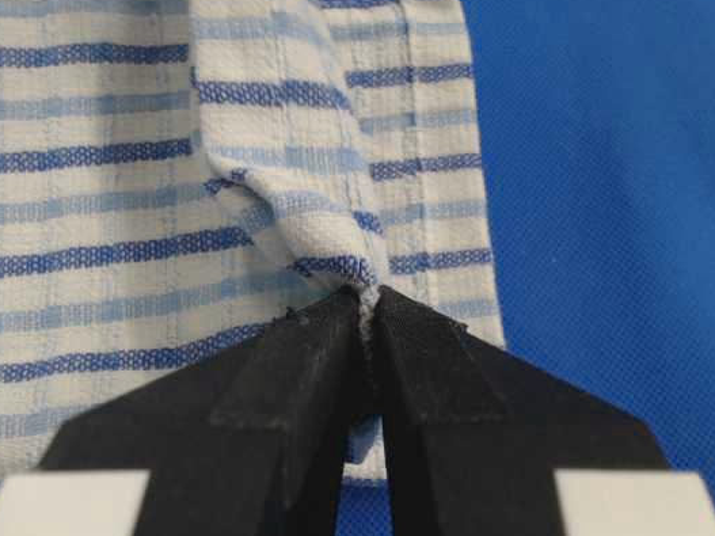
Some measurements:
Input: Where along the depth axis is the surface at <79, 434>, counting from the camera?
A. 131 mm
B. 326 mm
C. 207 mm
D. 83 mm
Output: D
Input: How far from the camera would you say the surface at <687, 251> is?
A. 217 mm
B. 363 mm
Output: A
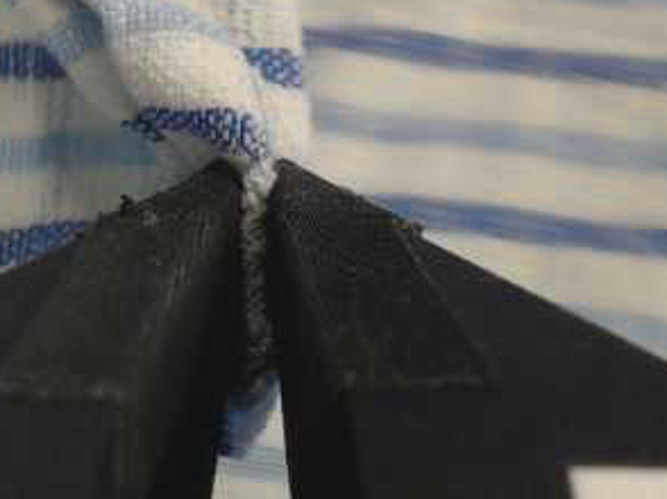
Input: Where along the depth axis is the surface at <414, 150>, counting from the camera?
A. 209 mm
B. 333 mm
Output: A
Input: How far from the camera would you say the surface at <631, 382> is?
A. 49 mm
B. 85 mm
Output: B
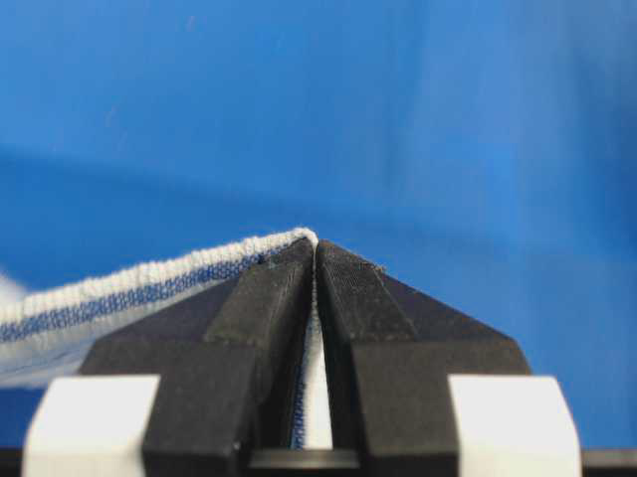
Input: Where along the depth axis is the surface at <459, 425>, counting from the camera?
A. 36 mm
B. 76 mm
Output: B
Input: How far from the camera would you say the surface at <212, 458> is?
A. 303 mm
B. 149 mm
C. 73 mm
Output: C
